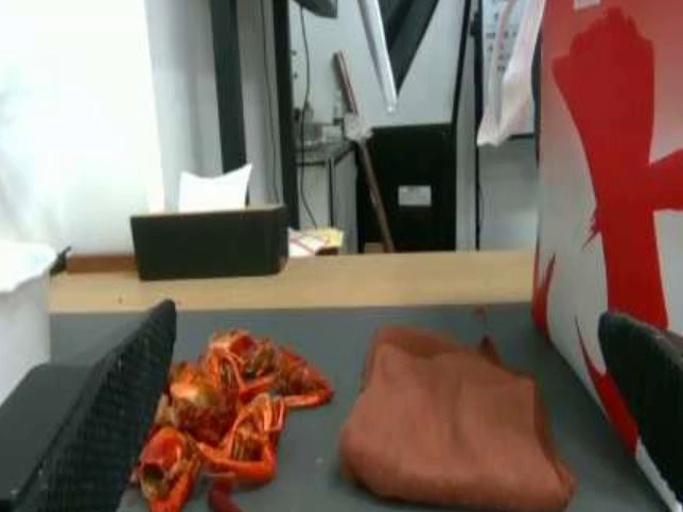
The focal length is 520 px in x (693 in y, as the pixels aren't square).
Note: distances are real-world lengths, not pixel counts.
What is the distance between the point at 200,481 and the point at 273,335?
248mm

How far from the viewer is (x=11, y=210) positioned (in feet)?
3.119

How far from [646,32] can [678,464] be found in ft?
0.859

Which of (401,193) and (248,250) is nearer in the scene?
(248,250)

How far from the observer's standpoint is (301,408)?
434 mm

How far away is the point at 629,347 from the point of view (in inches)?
4.32

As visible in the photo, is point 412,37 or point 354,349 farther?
point 412,37

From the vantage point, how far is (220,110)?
1.002 metres

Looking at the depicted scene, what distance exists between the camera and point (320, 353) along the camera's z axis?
1.752 feet

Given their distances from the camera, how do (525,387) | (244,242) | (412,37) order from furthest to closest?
(412,37), (244,242), (525,387)

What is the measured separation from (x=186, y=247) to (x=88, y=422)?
76.1 cm

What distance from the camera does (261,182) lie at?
1.339 meters

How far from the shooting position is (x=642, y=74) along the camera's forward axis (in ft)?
0.998

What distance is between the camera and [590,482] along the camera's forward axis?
323mm

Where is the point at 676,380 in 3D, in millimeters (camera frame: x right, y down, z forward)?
(62, 17, 95)

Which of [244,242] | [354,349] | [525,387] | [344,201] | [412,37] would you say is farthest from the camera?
[344,201]

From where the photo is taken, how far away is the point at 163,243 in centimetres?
81.3

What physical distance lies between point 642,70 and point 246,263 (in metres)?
0.614

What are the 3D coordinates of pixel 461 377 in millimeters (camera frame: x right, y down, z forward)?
(100, 77, 427)

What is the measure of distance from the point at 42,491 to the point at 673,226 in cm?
31.0

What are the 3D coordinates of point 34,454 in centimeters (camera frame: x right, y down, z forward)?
(-4.4, 2.1, 7.2)

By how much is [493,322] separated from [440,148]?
92.07 inches

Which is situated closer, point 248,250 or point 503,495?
point 503,495
